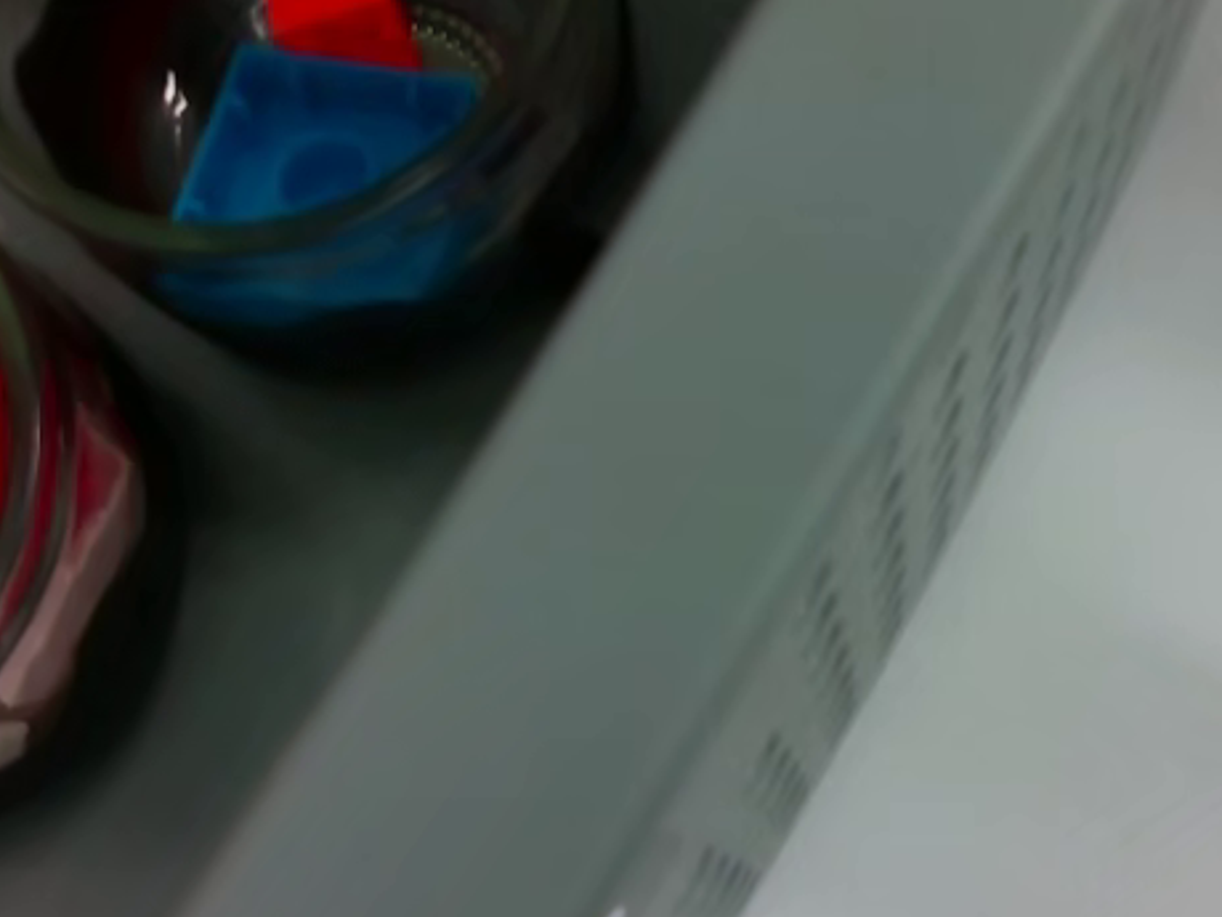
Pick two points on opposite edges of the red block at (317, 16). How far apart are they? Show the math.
Real span ≈ 1.7 cm
Edge pixels: (269, 23), (400, 4)
Span in pixels = √((400 - 269)² + (23 - 4)²) = 132 px
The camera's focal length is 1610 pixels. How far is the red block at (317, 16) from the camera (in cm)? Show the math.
Depth = focal length · real span / span in pixels = 1610 · 1.7 / 132 = 20.7 cm
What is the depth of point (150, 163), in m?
0.206
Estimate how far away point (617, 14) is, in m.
0.187
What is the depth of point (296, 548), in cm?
21.1
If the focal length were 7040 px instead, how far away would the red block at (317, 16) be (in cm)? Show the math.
Depth = focal length · real span / span in pixels = 7040 · 1.7 / 132 = 90.7 cm
